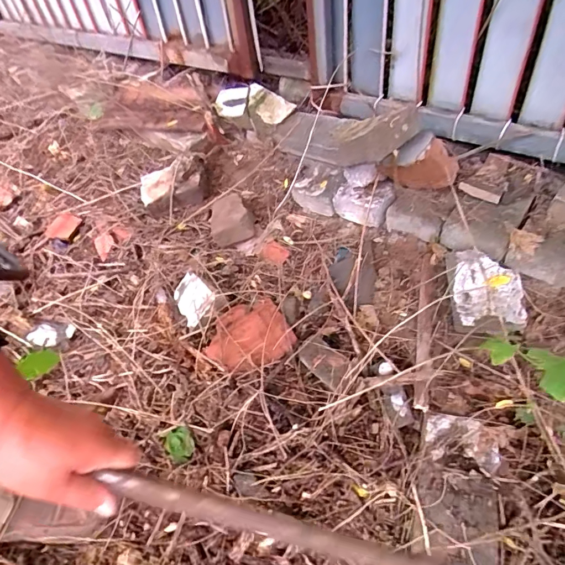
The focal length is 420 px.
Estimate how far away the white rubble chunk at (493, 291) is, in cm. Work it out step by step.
Edge pixels: (486, 255), (486, 332)
True size ≈ 13.7 cm
Size in the image = 332 - 255 = 77 px
Distance = focal length · true size / size in the image = 420 · 13.7 / 77 = 74.7 cm
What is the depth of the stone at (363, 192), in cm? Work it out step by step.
Edge pixels: (374, 164), (352, 222)
True size ≈ 13.6 cm
Size in the image = √((374 - 352)² + (222 - 164)²) = 62 px
Distance = focal length · true size / size in the image = 420 · 13.6 / 62 = 92.1 cm
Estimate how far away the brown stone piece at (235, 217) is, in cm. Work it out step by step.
Edge pixels: (232, 192), (232, 245)
True size ≈ 12.9 cm
Size in the image = 245 - 192 = 53 px
Distance = focal length · true size / size in the image = 420 · 12.9 / 53 = 102.2 cm
